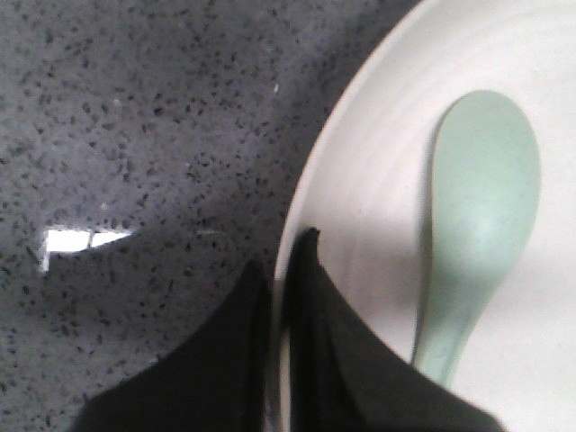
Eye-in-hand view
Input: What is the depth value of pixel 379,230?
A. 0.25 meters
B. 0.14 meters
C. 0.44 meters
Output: B
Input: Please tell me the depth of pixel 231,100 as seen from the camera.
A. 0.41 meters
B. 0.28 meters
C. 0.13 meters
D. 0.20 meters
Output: C
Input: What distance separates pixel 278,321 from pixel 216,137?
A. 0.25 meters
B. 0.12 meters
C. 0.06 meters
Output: C
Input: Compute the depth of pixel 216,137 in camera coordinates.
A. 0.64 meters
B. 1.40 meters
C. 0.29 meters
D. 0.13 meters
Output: D
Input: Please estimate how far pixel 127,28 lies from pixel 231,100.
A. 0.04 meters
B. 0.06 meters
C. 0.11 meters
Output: A
